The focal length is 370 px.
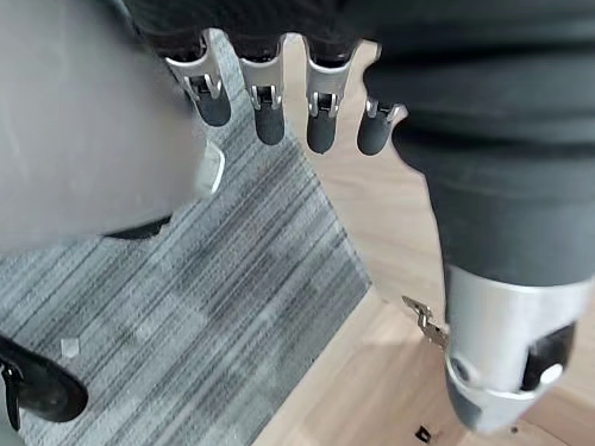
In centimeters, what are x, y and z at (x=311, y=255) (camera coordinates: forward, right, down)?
(63.0, 2.4, 5.5)

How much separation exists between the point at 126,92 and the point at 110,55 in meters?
0.011

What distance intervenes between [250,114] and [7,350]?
45.1cm

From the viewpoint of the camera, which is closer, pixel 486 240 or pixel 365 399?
pixel 486 240

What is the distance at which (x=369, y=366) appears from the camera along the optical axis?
2.015ft

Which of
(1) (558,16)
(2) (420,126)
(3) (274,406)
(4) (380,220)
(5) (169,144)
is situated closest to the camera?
(1) (558,16)

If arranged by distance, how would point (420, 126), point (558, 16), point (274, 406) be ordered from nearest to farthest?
point (558, 16) → point (420, 126) → point (274, 406)

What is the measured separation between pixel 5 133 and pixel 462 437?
2.818 ft

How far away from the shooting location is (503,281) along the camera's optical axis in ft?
0.210

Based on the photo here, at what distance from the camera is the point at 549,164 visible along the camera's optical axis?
0.050m

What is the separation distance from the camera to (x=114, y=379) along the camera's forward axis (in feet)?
1.742

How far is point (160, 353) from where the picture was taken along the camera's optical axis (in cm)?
55.1

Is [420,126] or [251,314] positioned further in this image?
[251,314]

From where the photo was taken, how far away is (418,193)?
37.8 cm

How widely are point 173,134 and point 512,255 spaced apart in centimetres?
11.7

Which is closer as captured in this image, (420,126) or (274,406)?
(420,126)

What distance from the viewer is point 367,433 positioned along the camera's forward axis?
627mm

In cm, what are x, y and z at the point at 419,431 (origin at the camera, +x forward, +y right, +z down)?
(67.2, 22.4, 38.2)

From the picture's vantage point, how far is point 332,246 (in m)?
0.643

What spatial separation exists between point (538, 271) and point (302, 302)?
0.589m

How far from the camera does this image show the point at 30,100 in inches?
3.08

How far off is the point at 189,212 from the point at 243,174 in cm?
9.9

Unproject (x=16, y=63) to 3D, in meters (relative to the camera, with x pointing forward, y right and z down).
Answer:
(0.074, -0.055, -0.031)
